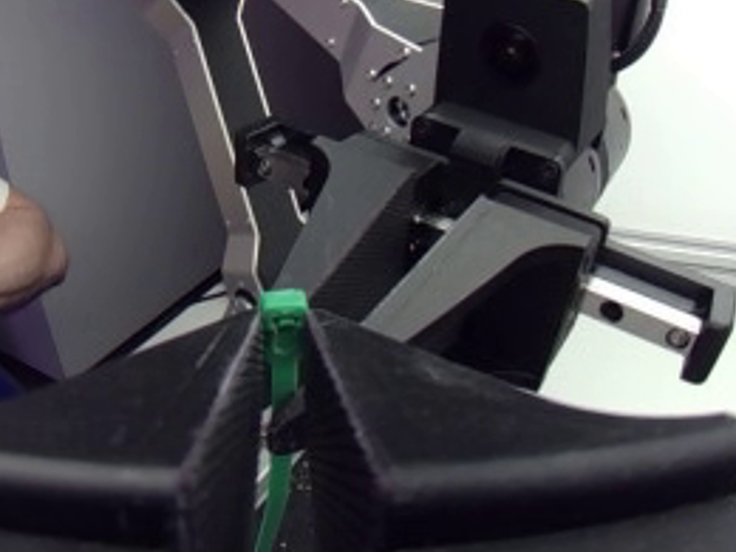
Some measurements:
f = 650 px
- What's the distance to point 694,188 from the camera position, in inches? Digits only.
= 27
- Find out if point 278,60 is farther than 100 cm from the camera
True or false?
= True.
